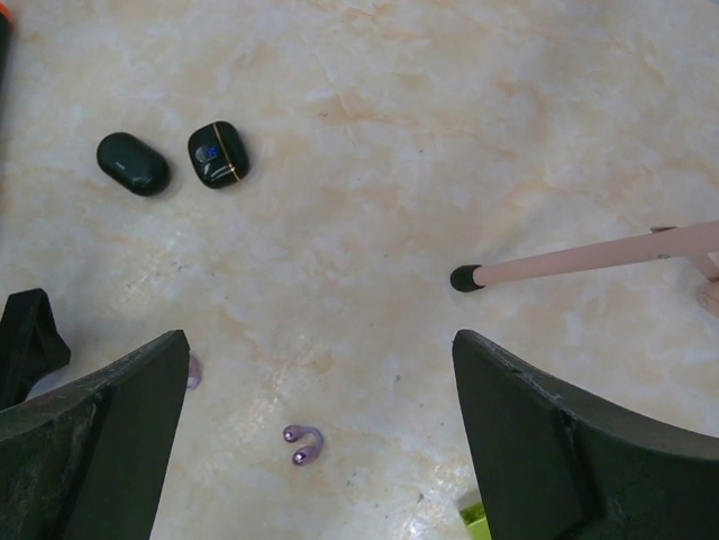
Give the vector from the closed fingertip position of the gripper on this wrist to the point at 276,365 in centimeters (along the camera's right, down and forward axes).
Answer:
(-5.2, 5.1, 22.0)

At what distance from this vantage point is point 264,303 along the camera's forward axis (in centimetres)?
37.8

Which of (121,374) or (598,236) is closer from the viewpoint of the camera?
(121,374)

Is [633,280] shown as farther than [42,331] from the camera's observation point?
Yes

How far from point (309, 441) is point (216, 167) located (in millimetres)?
222

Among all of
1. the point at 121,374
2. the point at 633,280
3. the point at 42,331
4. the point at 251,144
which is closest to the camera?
the point at 121,374

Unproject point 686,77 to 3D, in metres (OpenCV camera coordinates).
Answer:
(0.261, -0.154, 0.399)

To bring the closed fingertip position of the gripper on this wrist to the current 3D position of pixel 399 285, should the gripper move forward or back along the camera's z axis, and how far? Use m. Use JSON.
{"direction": "forward", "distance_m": 0.228}

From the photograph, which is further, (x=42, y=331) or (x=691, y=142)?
(x=691, y=142)

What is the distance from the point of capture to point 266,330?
37.4cm

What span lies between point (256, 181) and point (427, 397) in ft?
0.714

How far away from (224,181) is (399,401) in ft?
0.712

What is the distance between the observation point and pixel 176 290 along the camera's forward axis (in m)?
0.383

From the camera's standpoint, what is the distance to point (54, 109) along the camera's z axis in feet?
1.375

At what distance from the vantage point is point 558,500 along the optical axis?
0.274 ft

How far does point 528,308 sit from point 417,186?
0.416 feet

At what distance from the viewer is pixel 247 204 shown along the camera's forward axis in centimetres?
39.4

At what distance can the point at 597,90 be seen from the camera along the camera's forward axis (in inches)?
15.76

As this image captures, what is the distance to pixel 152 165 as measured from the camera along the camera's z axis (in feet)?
1.250

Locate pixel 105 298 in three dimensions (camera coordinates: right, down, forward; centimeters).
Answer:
(-20.8, 2.3, 38.4)

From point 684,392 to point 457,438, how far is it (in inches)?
6.45

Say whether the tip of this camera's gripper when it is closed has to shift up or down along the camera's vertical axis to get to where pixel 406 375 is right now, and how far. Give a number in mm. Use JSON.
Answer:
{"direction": "down", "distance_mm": 57}

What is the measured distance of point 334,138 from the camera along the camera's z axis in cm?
40.2

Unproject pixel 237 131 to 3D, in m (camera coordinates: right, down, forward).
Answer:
(-0.100, -0.113, 0.391)

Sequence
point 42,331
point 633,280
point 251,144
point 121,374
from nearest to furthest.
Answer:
1. point 121,374
2. point 42,331
3. point 633,280
4. point 251,144

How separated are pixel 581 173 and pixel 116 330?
0.389 m

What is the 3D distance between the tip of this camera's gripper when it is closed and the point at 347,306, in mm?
227
